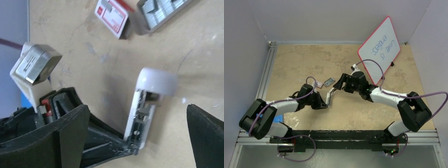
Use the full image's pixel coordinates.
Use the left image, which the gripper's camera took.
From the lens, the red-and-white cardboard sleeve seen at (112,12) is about 276 mm away.
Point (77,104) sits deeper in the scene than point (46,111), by 40 mm.
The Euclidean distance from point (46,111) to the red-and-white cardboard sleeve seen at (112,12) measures 152 mm.
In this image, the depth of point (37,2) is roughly 508 mm.
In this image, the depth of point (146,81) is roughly 183 mm.
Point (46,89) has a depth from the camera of 266 mm.
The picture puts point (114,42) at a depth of 304 mm.
